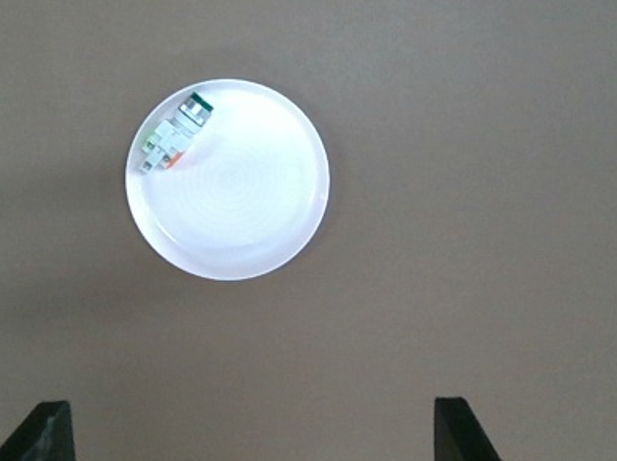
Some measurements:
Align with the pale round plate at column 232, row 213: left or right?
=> left
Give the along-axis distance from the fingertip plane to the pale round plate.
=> 41.2 cm
